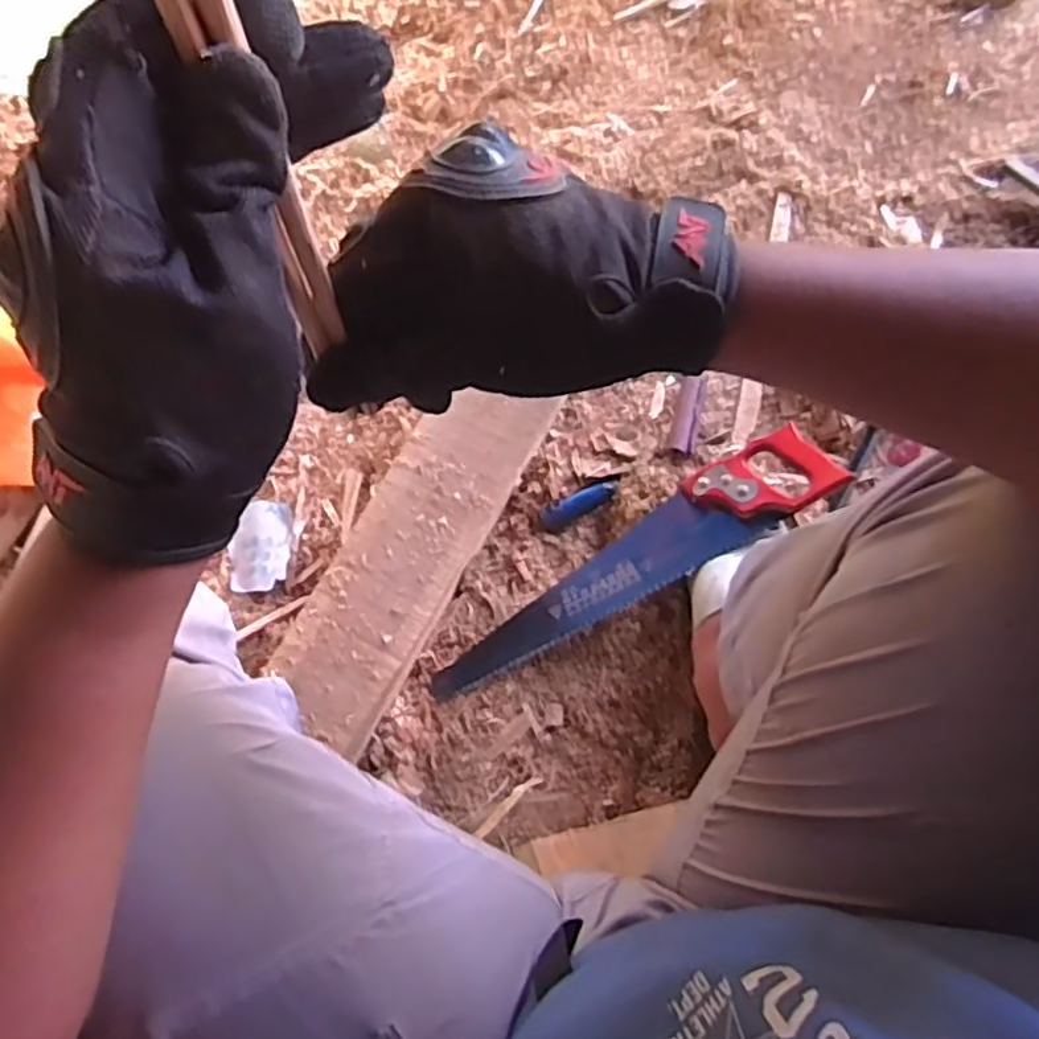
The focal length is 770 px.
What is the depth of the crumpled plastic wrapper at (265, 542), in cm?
85.0
